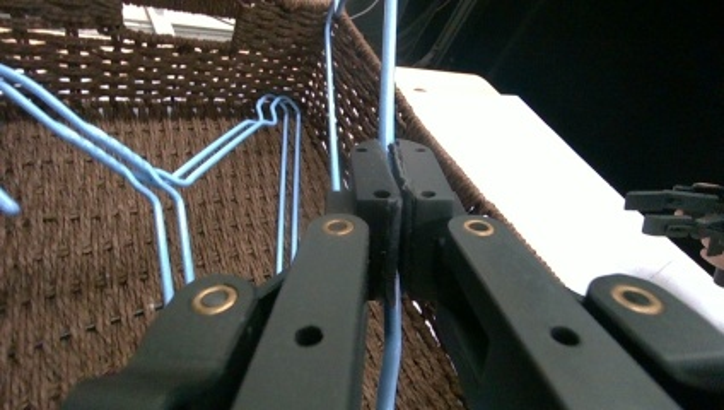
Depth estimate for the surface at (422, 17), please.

Approximately 1.703 metres

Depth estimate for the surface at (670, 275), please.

Approximately 0.520 metres

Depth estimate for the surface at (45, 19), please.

Approximately 0.235 metres

